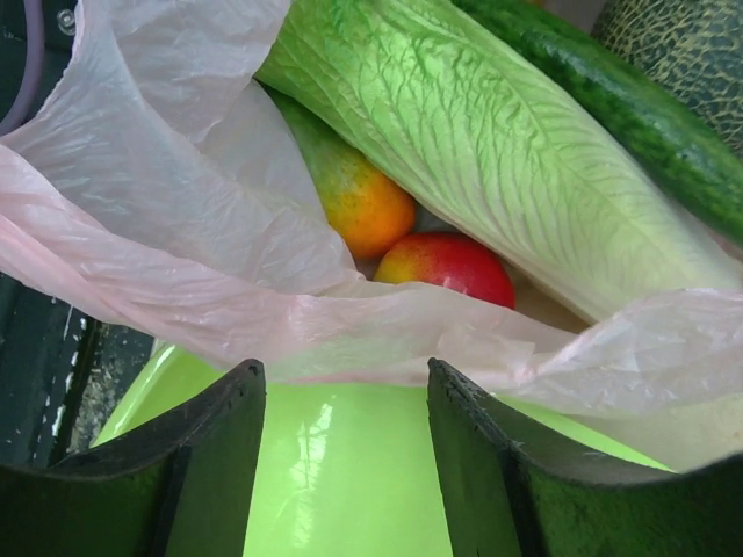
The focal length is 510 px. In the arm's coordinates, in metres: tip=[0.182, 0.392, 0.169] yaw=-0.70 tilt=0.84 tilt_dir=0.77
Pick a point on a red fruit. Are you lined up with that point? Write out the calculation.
Red fruit: at (451, 265)
Spot straight below the gripper: (338, 363)
Offset right in the picture ≈ 0.060 m
Offset up in the picture ≈ 0.039 m
Picture right, in the arm's axes = (cos(yaw), sin(yaw)) = (cos(-0.70), sin(-0.70)) = (0.765, -0.644)
Picture up, in the arm's axes = (-sin(yaw), cos(yaw)) = (0.644, 0.765)
Move = offset right · picture right + offset up · picture up = 0.060 · (0.765, -0.644) + 0.039 · (0.644, 0.765) = (0.071, -0.009) m
New position = tip + move = (0.182, 0.392) + (0.071, -0.009) = (0.253, 0.383) m
Length of the move = √(0.071² + (-0.009)²) = 0.072 m
Lined up (within 0.02 m)? 0.072 ≥ 0.02, so no
